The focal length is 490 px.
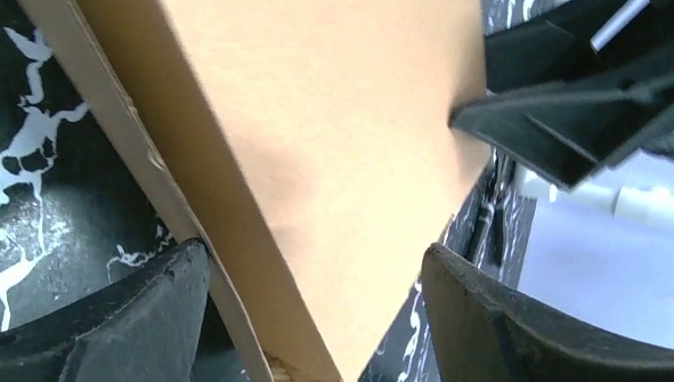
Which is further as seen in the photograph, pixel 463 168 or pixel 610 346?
pixel 463 168

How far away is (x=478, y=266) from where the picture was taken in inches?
22.44

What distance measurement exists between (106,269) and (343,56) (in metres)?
0.12

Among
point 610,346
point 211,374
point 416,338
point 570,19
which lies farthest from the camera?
point 416,338

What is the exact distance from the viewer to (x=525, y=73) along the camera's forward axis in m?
0.30

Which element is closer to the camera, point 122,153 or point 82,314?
point 82,314

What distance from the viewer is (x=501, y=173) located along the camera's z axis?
0.55 m

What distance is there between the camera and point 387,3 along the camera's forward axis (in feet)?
0.61

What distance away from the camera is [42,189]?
0.15 m

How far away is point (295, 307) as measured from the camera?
0.598ft

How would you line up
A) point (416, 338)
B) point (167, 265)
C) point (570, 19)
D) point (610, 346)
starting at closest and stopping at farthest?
point (610, 346), point (167, 265), point (570, 19), point (416, 338)

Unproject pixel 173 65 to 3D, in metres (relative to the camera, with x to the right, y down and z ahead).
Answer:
(-0.040, -0.031, 0.119)

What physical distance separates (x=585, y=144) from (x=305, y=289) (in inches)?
6.98

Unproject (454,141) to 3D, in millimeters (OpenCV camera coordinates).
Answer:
(64, -27, 273)

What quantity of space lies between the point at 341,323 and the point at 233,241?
68mm

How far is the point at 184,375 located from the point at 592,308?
76.2cm

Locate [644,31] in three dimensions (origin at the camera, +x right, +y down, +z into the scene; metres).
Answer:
(0.165, -0.085, 0.266)

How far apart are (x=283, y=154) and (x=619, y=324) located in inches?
29.28

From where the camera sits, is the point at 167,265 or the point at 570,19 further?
the point at 570,19

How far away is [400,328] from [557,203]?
0.45m

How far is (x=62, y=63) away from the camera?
0.14 metres

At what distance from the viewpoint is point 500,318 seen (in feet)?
0.29

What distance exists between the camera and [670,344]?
692mm
